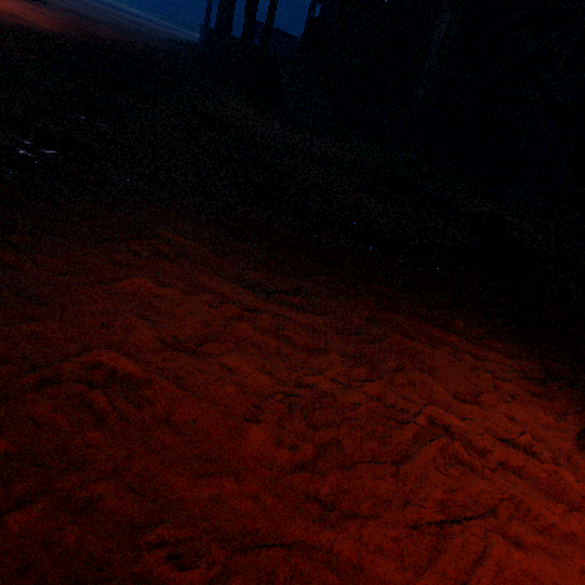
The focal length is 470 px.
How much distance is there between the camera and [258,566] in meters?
1.20

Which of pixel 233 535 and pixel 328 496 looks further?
pixel 328 496

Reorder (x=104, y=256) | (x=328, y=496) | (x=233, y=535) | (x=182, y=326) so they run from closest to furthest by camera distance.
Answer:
(x=233, y=535) < (x=328, y=496) < (x=182, y=326) < (x=104, y=256)

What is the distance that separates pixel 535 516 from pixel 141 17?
41.0m

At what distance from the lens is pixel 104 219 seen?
3076 millimetres

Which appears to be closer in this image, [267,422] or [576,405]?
[267,422]

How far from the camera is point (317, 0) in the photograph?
2372 cm

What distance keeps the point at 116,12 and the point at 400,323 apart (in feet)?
102

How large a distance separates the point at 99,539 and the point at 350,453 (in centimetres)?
88

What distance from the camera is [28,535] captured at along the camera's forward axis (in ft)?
3.79

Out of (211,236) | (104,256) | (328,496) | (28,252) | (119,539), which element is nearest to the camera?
(119,539)

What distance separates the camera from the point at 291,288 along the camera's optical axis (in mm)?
2928

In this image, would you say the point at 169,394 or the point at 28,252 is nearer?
the point at 169,394

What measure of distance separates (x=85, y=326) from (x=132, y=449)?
720mm

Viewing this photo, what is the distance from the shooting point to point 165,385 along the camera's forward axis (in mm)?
1762

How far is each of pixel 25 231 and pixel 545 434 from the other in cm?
281

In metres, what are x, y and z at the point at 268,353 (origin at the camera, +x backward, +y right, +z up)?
(-2.20, -0.10, -0.29)

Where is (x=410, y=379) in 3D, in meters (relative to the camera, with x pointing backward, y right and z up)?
(-2.30, 0.60, -0.45)

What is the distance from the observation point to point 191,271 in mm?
2726

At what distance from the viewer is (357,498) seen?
1.50 metres

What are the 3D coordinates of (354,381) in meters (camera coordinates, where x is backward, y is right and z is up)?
(-2.16, 0.30, -0.42)

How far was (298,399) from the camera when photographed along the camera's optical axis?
1.92m

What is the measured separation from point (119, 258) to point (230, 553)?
1811 mm
